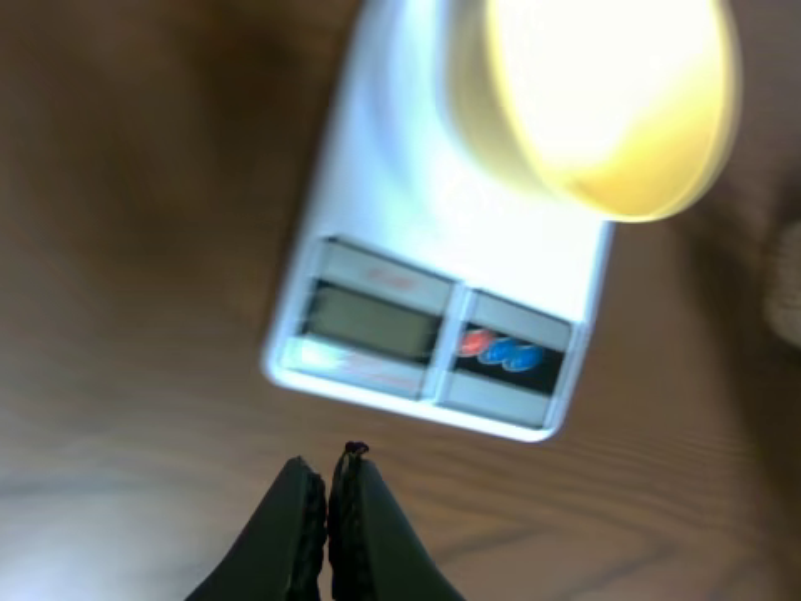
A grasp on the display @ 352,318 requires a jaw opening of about 2 centimeters.
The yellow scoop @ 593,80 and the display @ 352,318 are 15 centimeters apart.
